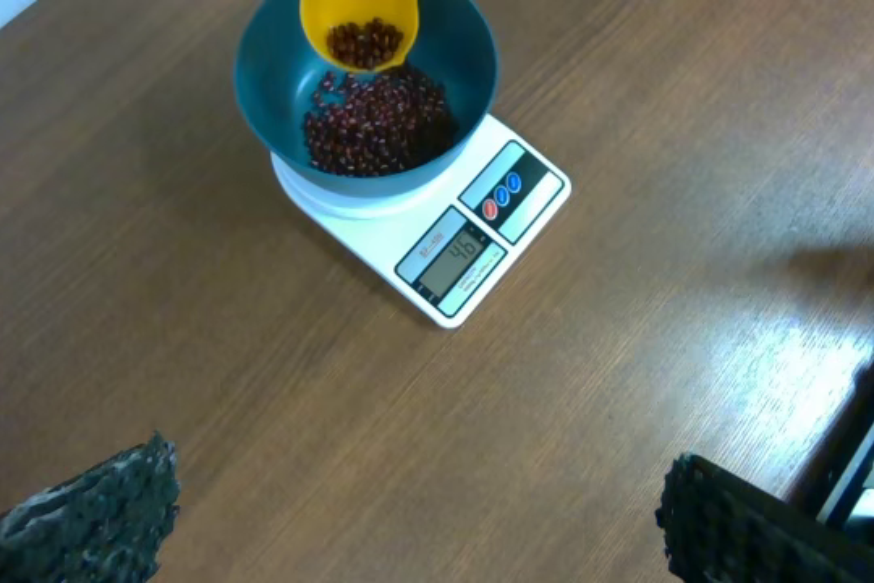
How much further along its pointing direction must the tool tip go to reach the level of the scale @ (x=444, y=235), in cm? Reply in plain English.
The approach depth from the fingertips to the scale @ (x=444, y=235) is about 29.9cm.
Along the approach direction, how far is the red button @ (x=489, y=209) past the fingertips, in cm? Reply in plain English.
Along where the gripper points, the separation between its tips and the red button @ (x=489, y=209) is 31.4cm.
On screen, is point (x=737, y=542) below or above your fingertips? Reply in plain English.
In the camera image, point (x=737, y=542) is below the fingertips.
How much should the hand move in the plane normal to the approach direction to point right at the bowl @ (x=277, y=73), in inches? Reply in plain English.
In the gripper's own frame, pointing the fingers straight at the bowl @ (x=277, y=73) calls for a shift of 4.2in left and 1.9in up.
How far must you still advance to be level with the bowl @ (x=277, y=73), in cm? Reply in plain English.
The forward distance from the fingertips along the approach axis to the bowl @ (x=277, y=73) is 33.1cm.
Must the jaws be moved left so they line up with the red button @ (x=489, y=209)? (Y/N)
N
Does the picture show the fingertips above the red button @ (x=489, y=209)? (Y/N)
N.
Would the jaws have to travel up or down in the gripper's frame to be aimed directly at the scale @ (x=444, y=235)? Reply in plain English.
For pointing at the scale @ (x=444, y=235), the required vertical shift in the tool frame is down.
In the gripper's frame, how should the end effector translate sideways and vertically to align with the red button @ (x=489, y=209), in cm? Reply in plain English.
The sideways and vertical offset from the gripper's axis to the red button @ (x=489, y=209) is 4.6cm right and 4.6cm down.
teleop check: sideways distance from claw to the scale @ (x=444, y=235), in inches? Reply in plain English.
The left/right displacement of the scale @ (x=444, y=235) relative to the tool tip is 0.5in right.
